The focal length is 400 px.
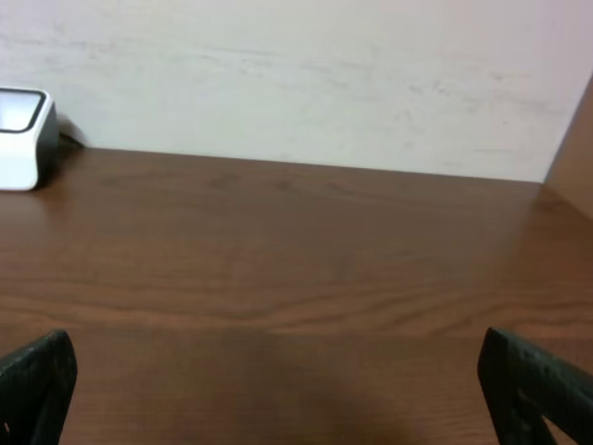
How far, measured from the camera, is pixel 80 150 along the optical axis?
54.3 cm

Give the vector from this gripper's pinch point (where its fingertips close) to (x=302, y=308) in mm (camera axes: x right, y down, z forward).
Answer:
(10, 38, 247)

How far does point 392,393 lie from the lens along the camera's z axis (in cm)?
28.2

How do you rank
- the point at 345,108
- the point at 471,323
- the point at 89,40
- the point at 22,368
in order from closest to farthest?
the point at 22,368, the point at 471,323, the point at 89,40, the point at 345,108

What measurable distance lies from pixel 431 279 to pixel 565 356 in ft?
0.39

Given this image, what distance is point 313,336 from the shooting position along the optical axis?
0.32m

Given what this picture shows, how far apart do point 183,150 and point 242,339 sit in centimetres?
35.6

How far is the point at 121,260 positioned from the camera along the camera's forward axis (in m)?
0.36

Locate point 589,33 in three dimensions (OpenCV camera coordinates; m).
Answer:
(0.395, -0.255, 0.561)

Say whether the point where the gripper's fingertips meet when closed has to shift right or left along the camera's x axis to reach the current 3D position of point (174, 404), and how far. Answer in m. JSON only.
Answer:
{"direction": "left", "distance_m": 0.071}

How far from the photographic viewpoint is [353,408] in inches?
10.52

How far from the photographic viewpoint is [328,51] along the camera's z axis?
0.53 m

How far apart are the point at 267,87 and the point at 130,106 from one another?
189 mm

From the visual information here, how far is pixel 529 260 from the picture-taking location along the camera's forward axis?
0.46 metres

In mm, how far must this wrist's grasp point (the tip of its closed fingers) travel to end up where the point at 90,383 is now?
215

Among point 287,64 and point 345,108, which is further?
point 345,108

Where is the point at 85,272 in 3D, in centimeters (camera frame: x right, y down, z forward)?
(-18.5, 4.4, 33.9)

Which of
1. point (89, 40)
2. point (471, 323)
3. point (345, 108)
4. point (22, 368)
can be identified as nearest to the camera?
point (22, 368)

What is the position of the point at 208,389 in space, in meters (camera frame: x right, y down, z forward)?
(-0.059, 0.111, 0.262)

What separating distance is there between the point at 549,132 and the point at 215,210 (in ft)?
1.72

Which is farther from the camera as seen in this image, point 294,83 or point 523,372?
point 294,83

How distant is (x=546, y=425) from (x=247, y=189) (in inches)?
17.62

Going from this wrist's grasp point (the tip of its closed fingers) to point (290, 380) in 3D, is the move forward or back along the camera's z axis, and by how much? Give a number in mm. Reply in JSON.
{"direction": "forward", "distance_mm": 184}

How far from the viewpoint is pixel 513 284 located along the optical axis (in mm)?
418

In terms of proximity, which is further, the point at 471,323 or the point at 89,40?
the point at 89,40

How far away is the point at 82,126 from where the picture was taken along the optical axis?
539mm

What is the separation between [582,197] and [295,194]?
1.390 feet
